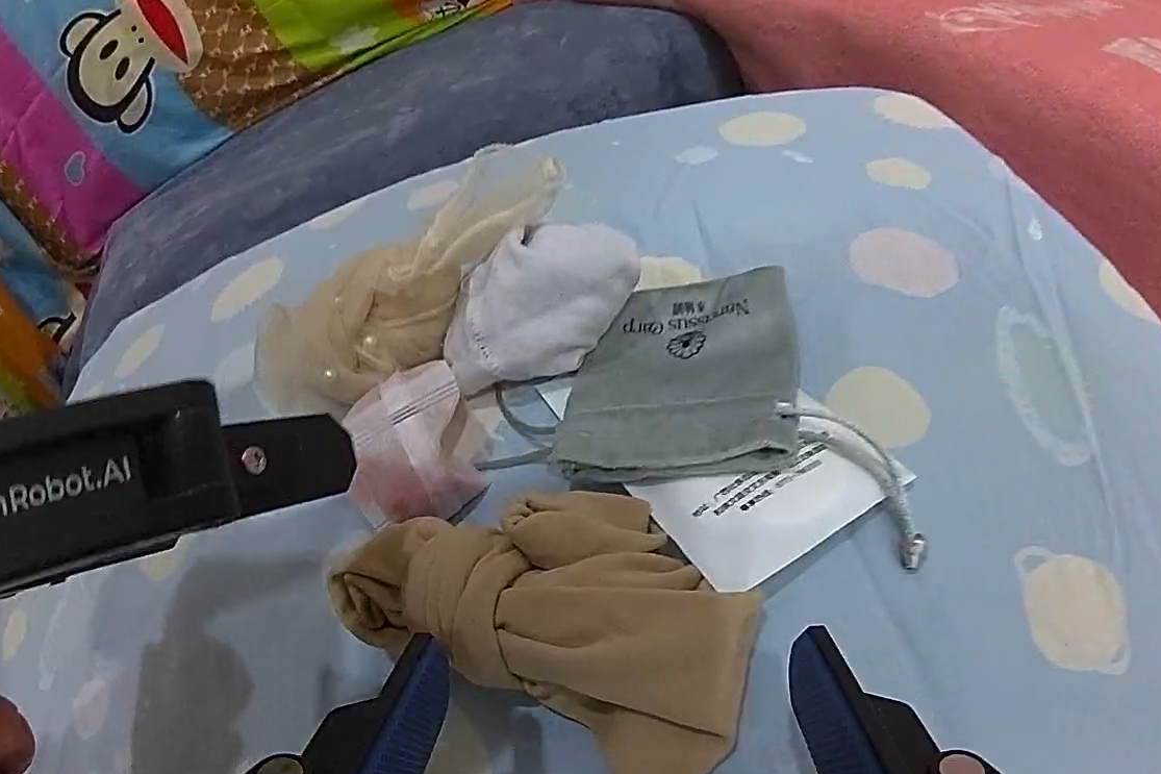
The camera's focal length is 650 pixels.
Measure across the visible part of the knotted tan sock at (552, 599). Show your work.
True size ≈ 9.4 cm
Endpoints: (417, 518), (740, 713)
Apparent size = √((740 - 417)² + (713 - 518)²) = 377 px
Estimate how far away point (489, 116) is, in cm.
51.5
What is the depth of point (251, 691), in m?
0.187
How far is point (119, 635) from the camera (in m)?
0.216
